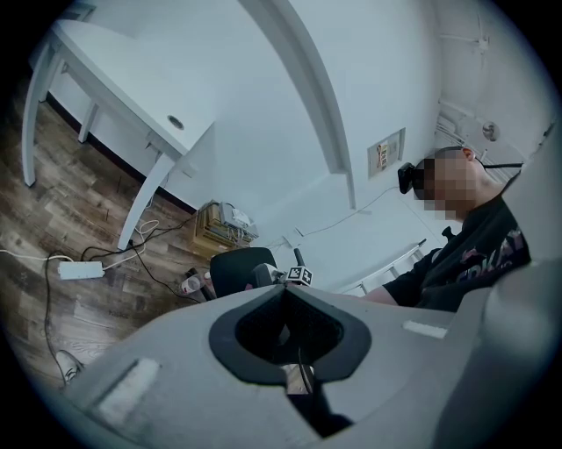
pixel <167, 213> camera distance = 34 in
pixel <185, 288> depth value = 26 in
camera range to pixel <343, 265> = 57 in
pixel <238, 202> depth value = 46 in
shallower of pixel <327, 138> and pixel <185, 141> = Pixel <185, 141>
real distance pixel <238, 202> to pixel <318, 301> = 47 in
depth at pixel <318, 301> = 3 in
